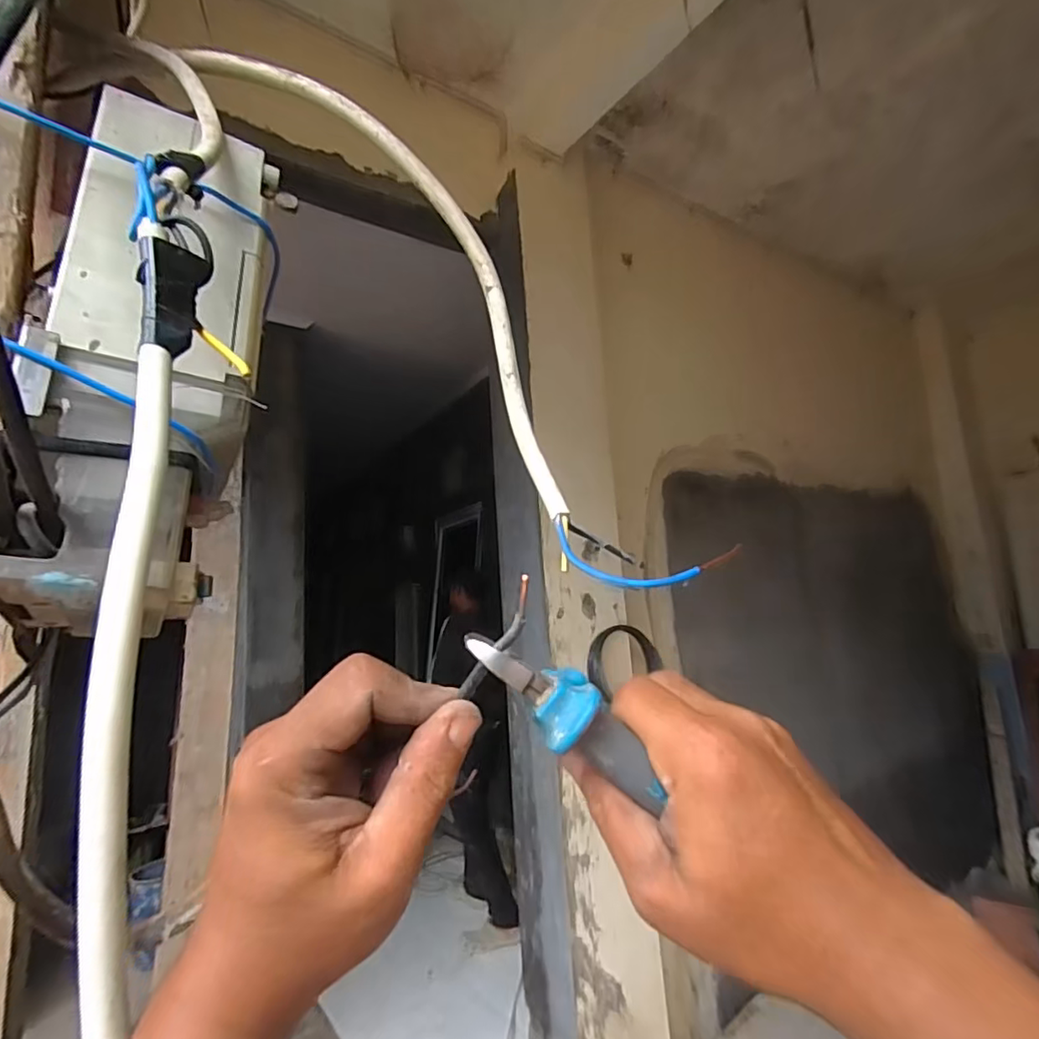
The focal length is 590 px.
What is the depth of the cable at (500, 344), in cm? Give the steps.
Edges: (236, 55), (667, 587)
Actual span ≈ 36.6 cm
Apparent span = √((667 − 236)² + (587 − 55)²) = 685 px
Distance = focal length × actual span ÷ apparent span = 590 × 36.6 ÷ 685 = 31.5 cm
